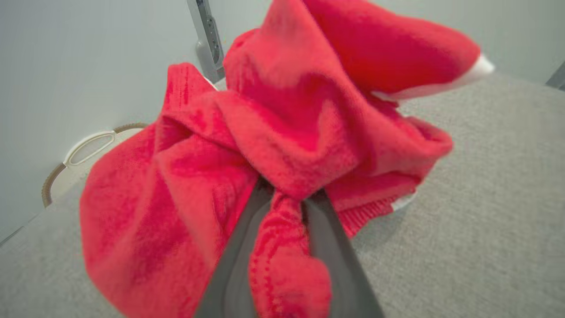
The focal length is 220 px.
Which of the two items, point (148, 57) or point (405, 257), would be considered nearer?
point (405, 257)

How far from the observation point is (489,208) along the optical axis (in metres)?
0.117

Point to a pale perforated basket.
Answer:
(88, 146)

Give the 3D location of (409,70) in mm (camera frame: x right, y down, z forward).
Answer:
(44, -28, 72)

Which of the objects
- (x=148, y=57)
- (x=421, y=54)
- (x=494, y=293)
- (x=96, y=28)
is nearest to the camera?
(x=421, y=54)

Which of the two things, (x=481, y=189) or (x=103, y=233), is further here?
(x=481, y=189)

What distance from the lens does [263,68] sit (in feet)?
0.283

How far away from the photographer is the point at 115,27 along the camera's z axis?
41.7 cm

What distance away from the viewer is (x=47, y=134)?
1.254 ft

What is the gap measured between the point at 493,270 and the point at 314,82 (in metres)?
0.124

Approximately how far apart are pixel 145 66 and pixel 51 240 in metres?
0.469

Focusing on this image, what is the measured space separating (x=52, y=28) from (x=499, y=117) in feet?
2.013

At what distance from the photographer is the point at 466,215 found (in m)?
0.115

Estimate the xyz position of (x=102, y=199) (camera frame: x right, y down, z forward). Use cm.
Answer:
(-9.3, 2.5, 10.9)

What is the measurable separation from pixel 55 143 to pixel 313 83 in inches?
21.79

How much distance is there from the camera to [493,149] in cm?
14.2

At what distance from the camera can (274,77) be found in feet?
0.275

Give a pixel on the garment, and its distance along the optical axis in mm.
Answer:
(287, 111), 88 mm

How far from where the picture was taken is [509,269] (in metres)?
0.097
